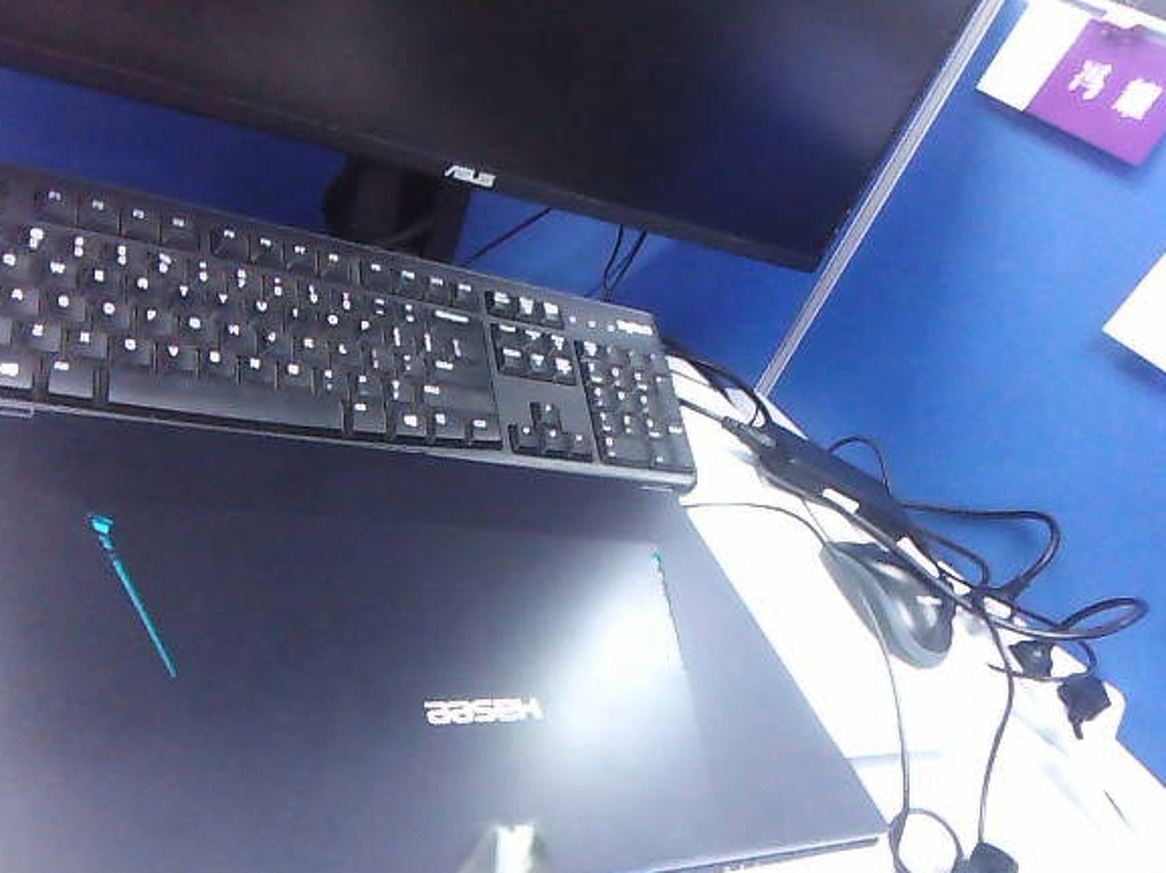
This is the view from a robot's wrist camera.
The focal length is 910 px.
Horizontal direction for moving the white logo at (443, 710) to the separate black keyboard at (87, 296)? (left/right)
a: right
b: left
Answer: b
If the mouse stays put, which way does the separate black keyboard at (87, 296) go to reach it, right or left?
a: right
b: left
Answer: a
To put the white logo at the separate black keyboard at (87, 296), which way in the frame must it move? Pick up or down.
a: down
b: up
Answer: b
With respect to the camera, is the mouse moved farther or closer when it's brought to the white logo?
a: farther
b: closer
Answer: b
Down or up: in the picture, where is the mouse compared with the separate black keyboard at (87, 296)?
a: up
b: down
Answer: b
